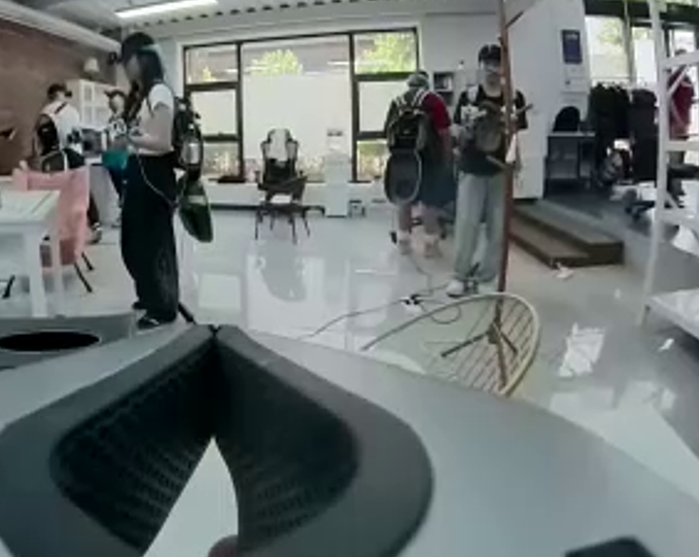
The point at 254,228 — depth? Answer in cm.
426.3
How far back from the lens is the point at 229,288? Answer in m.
2.800
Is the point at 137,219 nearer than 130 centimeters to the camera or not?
Nope
